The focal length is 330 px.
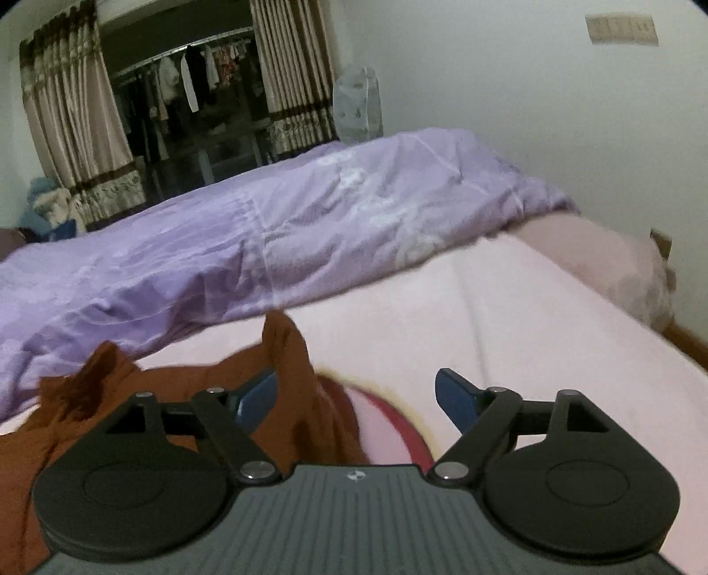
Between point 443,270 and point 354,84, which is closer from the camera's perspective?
point 443,270

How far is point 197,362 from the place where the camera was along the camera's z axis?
0.360 metres

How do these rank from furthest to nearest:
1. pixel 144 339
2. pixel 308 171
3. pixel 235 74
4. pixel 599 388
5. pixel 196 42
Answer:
pixel 235 74 → pixel 196 42 → pixel 308 171 → pixel 144 339 → pixel 599 388

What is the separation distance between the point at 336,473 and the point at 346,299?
0.355 metres

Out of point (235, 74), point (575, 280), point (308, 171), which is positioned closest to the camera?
point (575, 280)

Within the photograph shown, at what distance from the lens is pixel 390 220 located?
0.467 m

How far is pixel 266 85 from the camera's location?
6.193ft

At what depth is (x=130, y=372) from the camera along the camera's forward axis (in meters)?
0.326

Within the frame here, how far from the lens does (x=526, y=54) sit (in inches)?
30.27

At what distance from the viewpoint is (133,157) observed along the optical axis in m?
1.738

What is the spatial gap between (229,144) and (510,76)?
257.6 centimetres

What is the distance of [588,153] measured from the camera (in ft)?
2.469

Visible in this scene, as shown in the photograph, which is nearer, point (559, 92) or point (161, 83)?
point (559, 92)

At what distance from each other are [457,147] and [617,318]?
0.559 meters

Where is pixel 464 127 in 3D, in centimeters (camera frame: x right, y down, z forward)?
(50.3, -78.3, 128.6)

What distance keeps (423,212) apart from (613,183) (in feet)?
2.439

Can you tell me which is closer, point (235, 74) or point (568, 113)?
point (568, 113)

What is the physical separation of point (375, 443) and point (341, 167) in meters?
0.559

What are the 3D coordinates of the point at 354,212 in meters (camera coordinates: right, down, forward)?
(0.002, -0.142, 0.524)

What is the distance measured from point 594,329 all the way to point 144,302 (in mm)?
565

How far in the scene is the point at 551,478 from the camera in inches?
1.89

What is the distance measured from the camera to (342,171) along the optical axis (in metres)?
0.626

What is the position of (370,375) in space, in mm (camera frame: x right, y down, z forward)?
(16, 69, 296)
